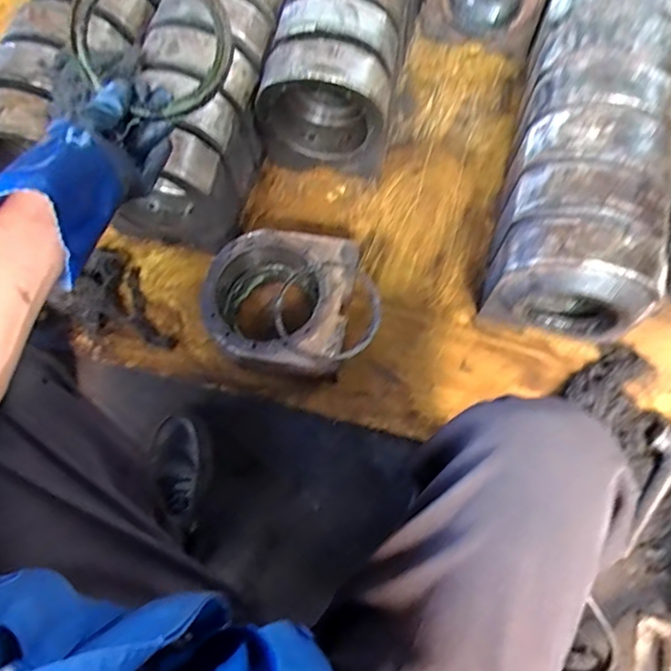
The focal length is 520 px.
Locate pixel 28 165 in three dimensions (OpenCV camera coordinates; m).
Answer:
(-0.254, -0.141, 0.433)

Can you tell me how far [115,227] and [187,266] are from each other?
160 millimetres

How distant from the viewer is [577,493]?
37.0 centimetres

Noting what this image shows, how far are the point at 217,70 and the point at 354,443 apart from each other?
601 mm

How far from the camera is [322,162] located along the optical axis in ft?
3.442

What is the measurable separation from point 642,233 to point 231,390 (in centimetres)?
68.3

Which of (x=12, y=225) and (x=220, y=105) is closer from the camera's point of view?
(x=12, y=225)

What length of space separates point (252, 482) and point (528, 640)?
1.862ft

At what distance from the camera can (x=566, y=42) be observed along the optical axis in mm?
873

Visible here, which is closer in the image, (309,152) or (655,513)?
(655,513)

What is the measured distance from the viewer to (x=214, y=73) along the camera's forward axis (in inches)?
21.00

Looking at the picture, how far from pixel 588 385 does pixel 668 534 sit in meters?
0.247

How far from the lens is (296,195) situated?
1049 millimetres

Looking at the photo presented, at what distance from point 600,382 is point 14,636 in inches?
33.91

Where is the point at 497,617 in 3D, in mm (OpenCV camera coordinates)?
(114, 198, 372)

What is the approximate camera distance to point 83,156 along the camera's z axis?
480 mm

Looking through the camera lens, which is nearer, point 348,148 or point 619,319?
point 619,319

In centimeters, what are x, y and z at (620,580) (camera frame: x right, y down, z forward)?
(44.1, 37.9, 81.9)

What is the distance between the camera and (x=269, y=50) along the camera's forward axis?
91.4 centimetres

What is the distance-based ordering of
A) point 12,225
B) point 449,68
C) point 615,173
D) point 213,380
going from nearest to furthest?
point 12,225 → point 615,173 → point 213,380 → point 449,68

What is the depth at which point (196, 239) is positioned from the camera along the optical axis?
38.95 inches

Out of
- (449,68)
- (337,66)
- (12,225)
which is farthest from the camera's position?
(449,68)

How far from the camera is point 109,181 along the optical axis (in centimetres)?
49.0
